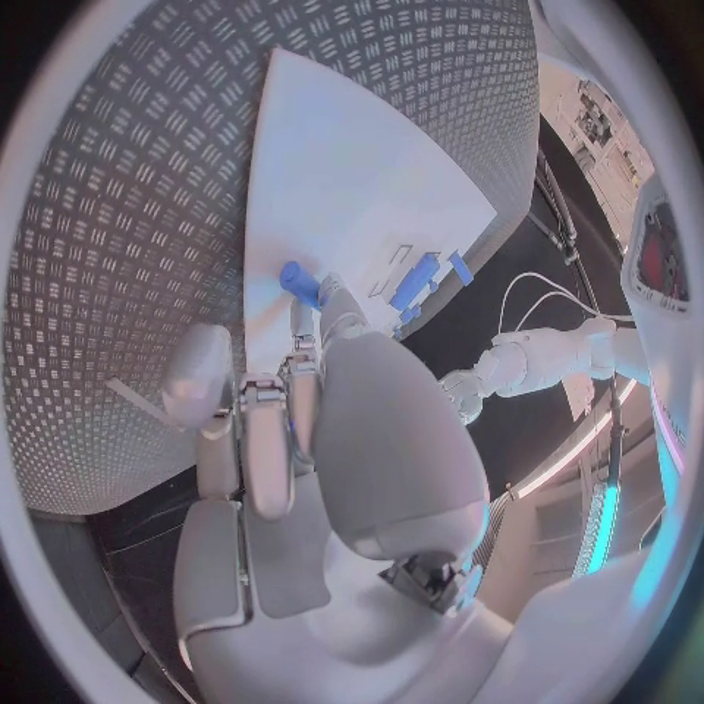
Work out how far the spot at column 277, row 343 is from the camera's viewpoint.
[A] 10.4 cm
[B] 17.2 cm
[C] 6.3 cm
[B]
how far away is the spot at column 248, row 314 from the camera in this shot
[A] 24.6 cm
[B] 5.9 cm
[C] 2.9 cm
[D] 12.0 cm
[D]
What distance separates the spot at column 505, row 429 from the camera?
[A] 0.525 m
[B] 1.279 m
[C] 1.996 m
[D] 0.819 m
[D]
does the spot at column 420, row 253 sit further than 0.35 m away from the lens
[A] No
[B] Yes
[A]
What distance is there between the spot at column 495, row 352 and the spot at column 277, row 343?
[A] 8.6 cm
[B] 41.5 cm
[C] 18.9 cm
[B]
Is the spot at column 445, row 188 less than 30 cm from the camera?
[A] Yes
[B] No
[A]
